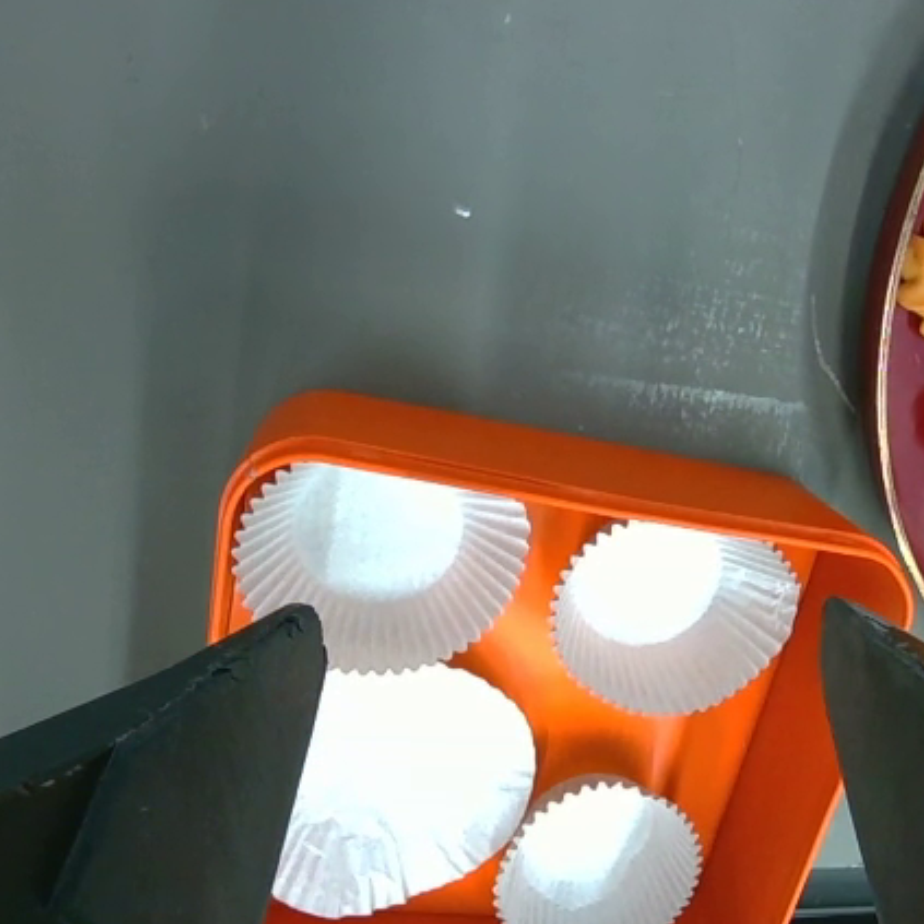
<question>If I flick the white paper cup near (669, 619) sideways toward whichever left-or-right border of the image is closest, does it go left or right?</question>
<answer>Right</answer>
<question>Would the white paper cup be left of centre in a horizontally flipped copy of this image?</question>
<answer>Yes</answer>
